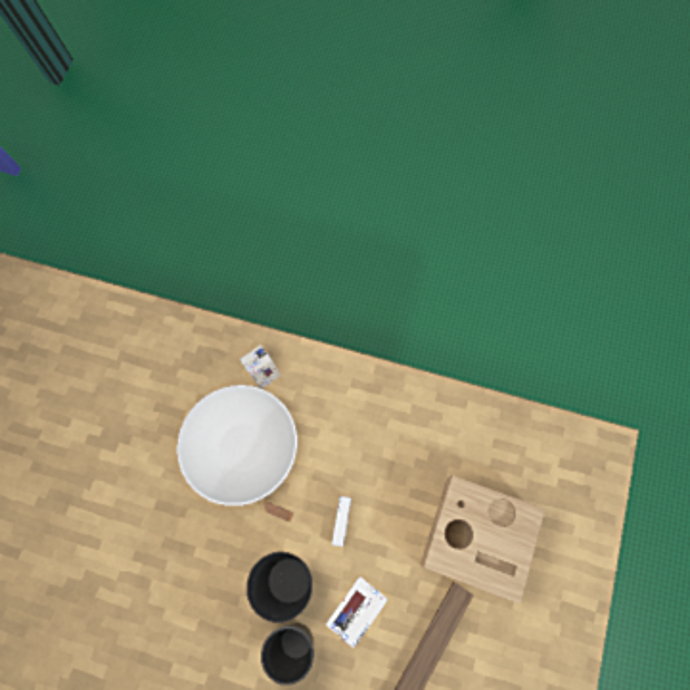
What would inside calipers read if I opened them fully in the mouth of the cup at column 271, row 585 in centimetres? 9.0
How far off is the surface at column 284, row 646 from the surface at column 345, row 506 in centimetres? 22.7
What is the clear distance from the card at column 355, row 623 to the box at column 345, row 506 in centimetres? 5.4
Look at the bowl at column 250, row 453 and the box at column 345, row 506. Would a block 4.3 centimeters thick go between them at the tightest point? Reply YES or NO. YES
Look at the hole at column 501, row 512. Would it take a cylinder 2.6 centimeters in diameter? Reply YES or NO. YES
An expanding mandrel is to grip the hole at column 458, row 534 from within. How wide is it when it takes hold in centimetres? 4.3
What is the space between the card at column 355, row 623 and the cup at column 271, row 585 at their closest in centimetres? 5.2
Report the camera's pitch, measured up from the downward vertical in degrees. 17
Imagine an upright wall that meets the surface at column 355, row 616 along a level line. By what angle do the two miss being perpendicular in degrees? 0
